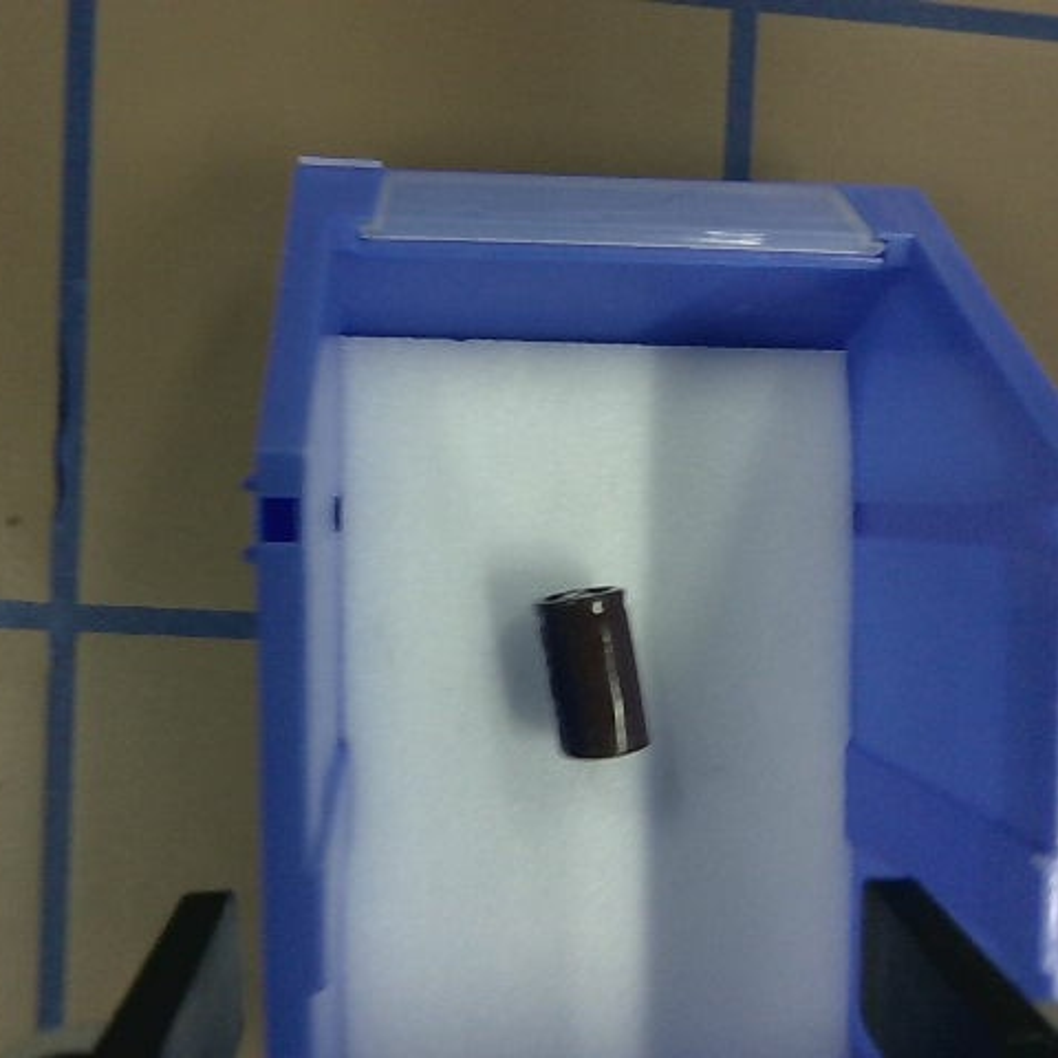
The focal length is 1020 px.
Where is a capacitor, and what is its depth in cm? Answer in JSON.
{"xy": [594, 677], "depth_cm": 33.4}
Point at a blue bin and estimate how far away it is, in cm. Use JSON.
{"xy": [287, 574], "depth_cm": 24.6}
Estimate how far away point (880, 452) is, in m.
0.344
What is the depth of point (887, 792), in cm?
33.9
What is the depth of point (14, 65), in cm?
34.8
